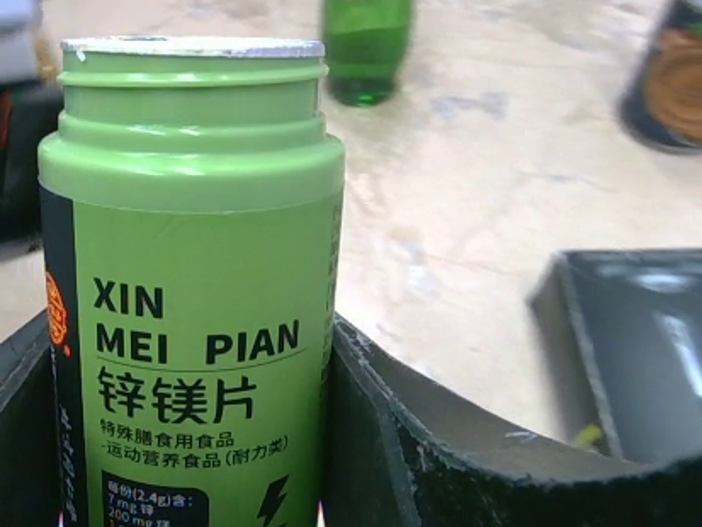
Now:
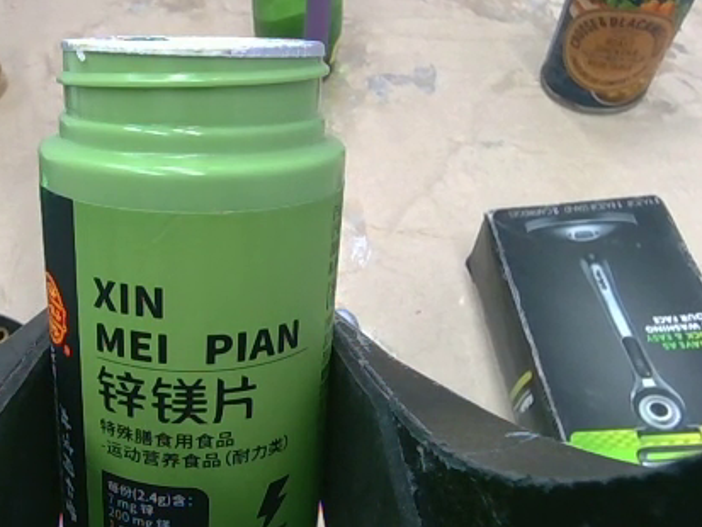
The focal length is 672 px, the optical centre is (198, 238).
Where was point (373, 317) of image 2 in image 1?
[425, 350]
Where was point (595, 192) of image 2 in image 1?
[672, 238]
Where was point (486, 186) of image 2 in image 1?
[554, 222]
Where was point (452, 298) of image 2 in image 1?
[512, 338]
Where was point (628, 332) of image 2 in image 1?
out of view
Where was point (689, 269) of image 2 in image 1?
out of view
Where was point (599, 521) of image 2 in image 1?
on the gripper
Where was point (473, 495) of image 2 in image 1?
on the gripper
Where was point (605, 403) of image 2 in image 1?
hidden
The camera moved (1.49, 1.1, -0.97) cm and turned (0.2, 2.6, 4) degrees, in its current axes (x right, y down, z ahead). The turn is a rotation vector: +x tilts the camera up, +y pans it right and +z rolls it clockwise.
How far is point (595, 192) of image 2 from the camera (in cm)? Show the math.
In image 1: (672, 238)
Lens distortion: too large to triangulate
Estimated depth ≈ 44.6 cm
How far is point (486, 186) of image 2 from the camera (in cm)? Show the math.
In image 1: (554, 222)
Lens distortion: small
Without the rotation = (554, 222) rotated by (-0.2, -2.6, -4) degrees = (514, 201)
Parallax in x = 514 - 486 = 28 px
Pixels from centre = 514 - 198 = 316 px
Depth = (focal length × move right - pixels from centre × move ahead) / parallax = (672 × 1.49 - 316 × (-0.97)) / 28 = (1001.28 - (-306.52)) / 28 = 1307.8 / 28 = 46.7 cm
